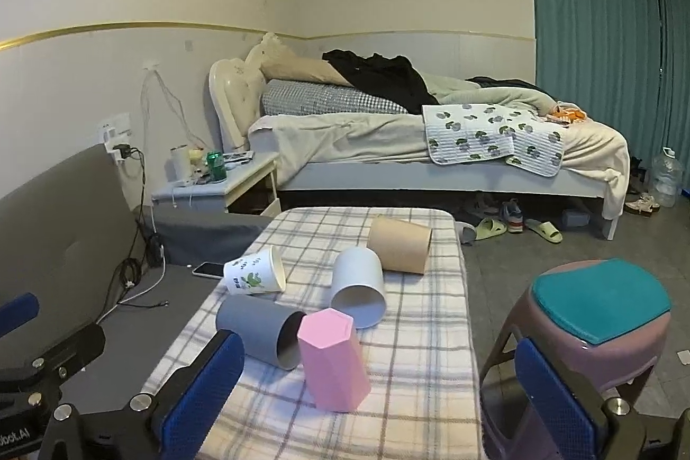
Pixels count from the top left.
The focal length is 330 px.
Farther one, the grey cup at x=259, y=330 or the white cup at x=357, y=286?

white cup

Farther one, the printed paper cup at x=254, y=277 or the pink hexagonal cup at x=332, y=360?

printed paper cup

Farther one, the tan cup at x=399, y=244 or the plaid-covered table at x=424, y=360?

tan cup

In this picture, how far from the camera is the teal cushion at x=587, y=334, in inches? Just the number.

16.2

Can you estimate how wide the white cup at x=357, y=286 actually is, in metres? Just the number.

0.064

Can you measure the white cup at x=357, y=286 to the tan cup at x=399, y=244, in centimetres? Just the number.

11.7

